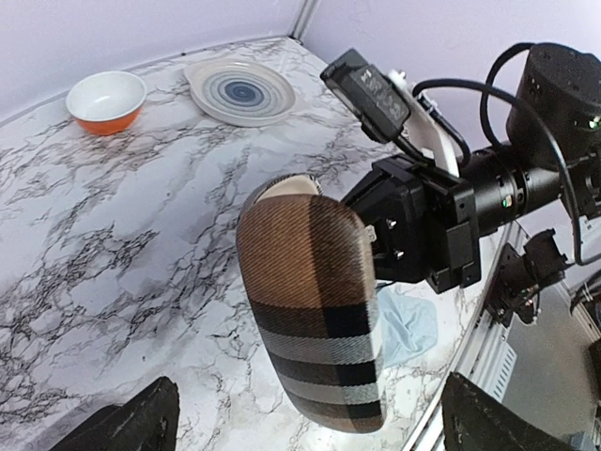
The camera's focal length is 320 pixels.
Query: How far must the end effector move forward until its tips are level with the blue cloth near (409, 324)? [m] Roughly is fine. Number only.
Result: 0.25
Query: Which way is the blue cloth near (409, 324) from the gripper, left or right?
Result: right
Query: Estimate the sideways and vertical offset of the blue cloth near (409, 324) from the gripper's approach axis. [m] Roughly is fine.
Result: right by 0.14 / down by 0.19
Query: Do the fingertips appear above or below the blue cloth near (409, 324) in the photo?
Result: below
